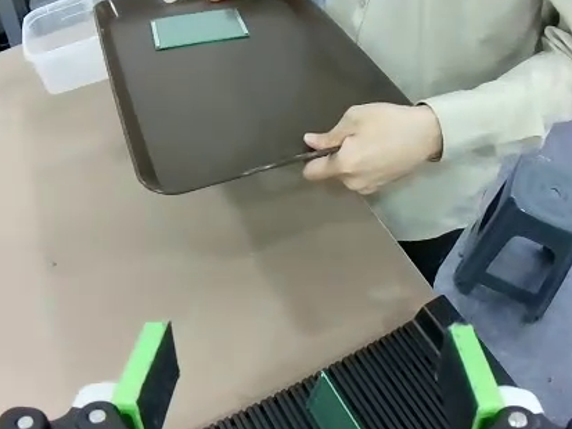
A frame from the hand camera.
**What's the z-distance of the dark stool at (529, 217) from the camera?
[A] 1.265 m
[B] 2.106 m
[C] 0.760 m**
A

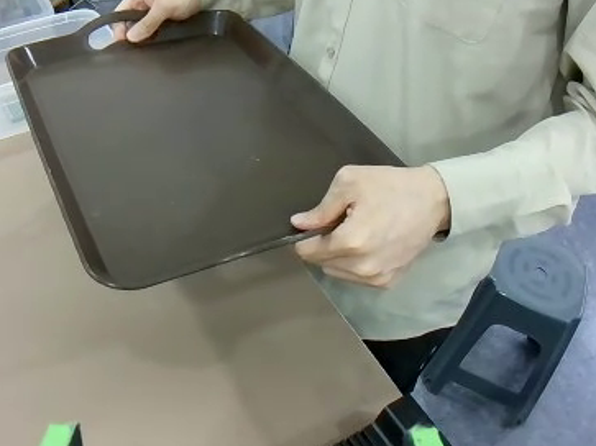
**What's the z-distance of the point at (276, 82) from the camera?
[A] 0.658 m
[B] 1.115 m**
A

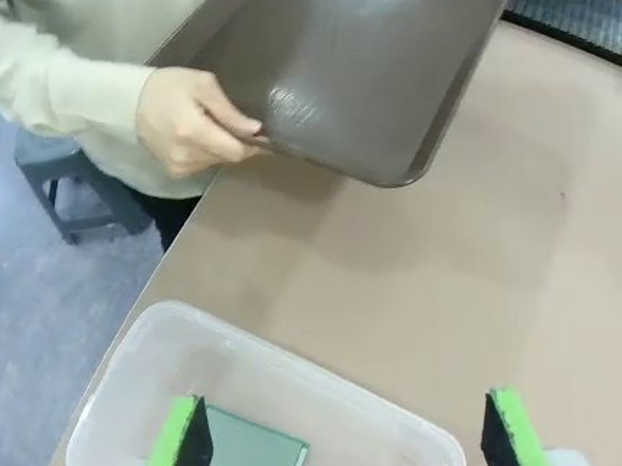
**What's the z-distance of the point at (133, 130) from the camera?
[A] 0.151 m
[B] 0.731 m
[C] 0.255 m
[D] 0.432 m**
D

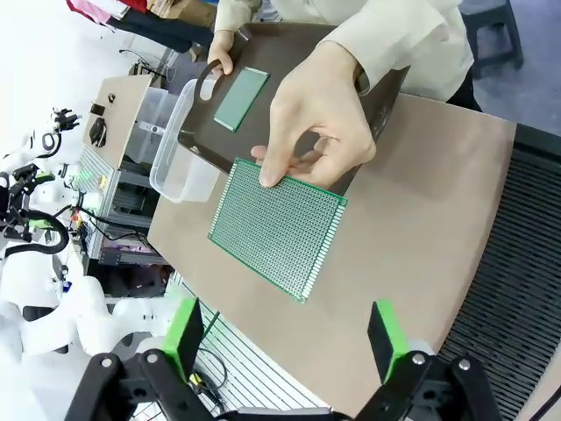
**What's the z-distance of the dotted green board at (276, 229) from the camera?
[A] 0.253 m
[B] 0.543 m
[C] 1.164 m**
A

